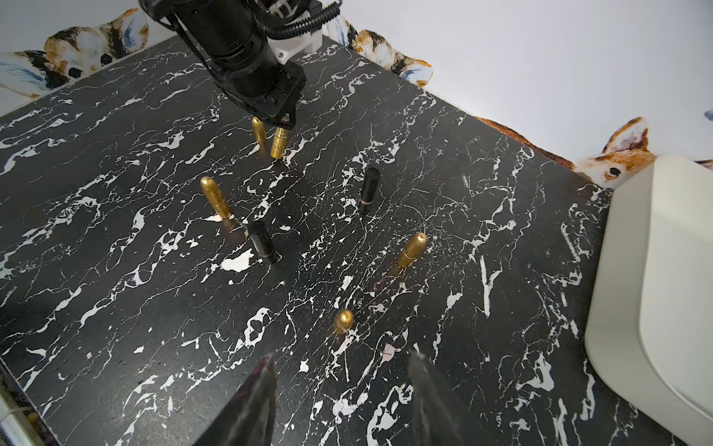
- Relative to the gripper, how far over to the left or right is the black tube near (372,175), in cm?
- 3.1 cm to the right
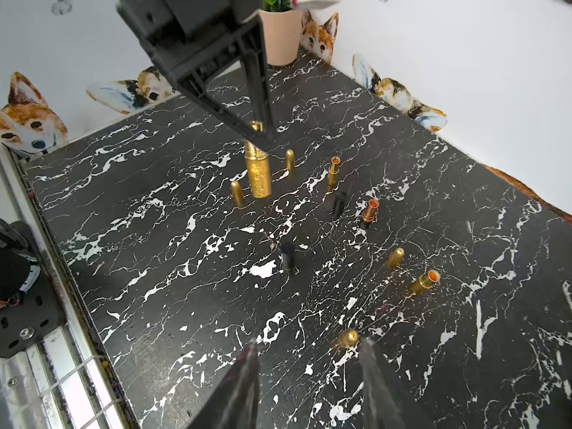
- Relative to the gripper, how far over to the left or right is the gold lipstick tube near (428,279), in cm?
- 16.1 cm to the right
